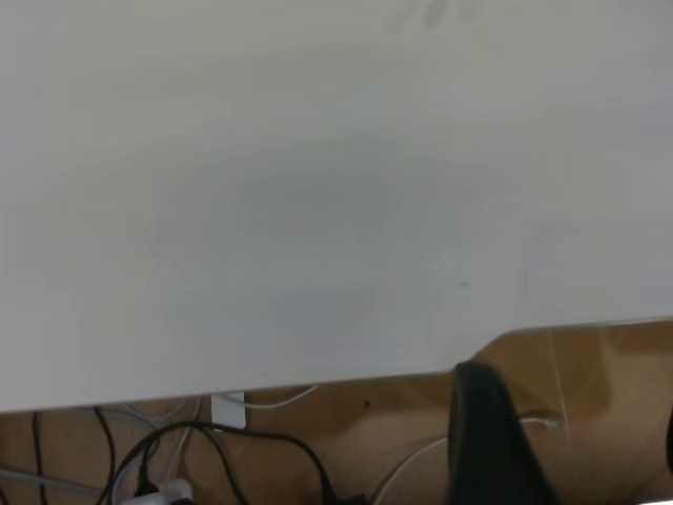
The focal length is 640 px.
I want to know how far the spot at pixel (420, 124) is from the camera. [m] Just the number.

0.489

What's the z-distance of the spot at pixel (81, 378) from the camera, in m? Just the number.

0.444

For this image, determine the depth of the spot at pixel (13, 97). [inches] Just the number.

19.5

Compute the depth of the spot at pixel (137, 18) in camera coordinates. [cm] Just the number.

51.2

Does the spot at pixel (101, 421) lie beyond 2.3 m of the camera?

No

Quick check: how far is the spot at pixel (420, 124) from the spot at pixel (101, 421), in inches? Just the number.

42.2

